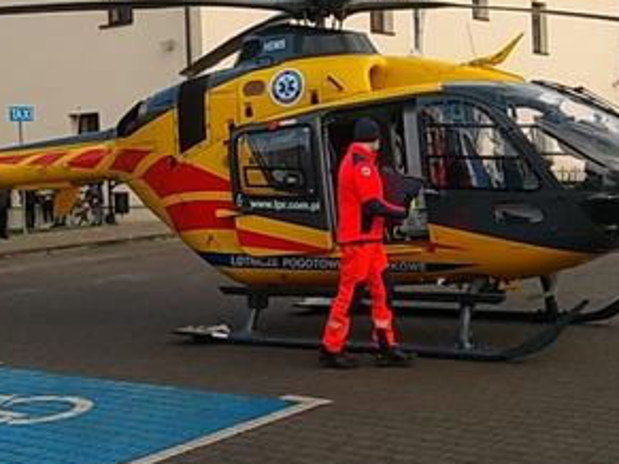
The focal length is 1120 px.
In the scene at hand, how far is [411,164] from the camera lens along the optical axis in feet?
32.4

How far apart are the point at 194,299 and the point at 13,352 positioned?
12.5 feet

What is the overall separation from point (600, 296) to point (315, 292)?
4367 millimetres

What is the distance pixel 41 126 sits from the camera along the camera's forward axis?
33.5 metres

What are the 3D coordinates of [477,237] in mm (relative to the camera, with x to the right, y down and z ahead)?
(1422, 41, 9659)

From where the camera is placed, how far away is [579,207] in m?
9.27

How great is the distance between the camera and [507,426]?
24.1 ft

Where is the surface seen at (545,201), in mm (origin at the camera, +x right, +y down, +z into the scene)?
(1937, -258, 9380)

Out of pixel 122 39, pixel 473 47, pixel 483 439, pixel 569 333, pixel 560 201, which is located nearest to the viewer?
pixel 483 439

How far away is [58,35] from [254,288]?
2358 cm

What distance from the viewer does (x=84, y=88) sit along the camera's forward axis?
32.1 meters

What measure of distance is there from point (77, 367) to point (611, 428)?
15.8 feet

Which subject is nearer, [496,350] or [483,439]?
[483,439]

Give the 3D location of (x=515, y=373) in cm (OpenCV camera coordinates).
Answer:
(164, 112, 911)

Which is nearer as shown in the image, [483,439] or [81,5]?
[483,439]

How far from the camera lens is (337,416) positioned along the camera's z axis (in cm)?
773

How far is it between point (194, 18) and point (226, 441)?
935 inches

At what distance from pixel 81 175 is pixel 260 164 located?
107 inches

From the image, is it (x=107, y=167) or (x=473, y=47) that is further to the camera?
(x=473, y=47)

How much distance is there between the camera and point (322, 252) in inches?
408

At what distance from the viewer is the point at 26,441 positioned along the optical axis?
728 centimetres

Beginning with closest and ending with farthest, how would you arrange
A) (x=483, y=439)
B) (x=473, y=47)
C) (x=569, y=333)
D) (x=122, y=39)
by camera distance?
(x=483, y=439) < (x=569, y=333) < (x=122, y=39) < (x=473, y=47)

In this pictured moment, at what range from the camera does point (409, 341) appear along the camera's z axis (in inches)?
420
